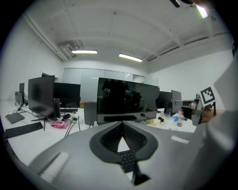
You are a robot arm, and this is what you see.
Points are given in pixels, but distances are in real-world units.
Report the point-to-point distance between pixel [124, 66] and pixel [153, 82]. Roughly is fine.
About 1.8 meters
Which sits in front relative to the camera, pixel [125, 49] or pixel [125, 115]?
Pixel [125, 115]
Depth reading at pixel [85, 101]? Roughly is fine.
About 2.5 meters
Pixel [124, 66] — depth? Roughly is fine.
About 3.0 meters
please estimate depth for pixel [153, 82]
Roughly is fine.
About 2.6 meters
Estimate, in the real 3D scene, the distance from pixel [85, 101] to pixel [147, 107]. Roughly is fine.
About 2.9 meters
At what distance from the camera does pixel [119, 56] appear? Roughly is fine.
About 2.9 meters
